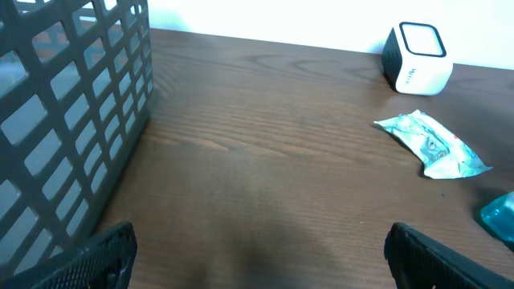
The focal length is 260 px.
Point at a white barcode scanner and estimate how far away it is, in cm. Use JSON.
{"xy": [418, 64], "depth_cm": 41.8}
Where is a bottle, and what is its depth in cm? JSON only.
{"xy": [496, 213], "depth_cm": 26.0}
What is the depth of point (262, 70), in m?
0.463
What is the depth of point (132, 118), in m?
0.289
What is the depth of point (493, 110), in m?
0.442
